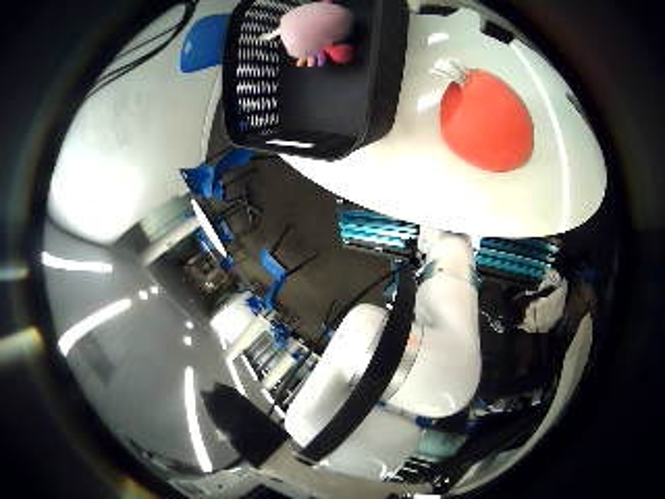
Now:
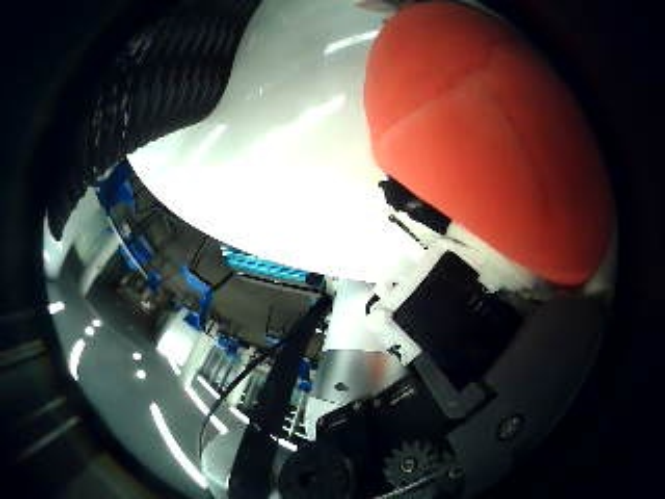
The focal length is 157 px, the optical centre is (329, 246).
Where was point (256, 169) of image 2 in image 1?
[404, 167]
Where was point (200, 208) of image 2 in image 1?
[356, 184]
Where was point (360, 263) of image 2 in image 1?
[447, 217]
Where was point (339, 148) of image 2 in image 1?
[442, 162]
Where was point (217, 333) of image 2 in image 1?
[272, 320]
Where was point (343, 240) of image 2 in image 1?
[440, 203]
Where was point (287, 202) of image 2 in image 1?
[417, 183]
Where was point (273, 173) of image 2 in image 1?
[412, 169]
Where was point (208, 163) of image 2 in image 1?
[374, 160]
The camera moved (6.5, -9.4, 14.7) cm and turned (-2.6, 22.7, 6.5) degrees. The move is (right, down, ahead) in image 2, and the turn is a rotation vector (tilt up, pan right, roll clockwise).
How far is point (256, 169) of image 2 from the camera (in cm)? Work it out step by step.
In image 1: (404, 167)
Lens distortion: too large to triangulate
Estimated depth ≈ 10.1 cm
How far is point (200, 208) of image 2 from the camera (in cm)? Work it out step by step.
In image 1: (356, 184)
Lens distortion: too large to triangulate
Estimated depth ≈ 14.1 cm
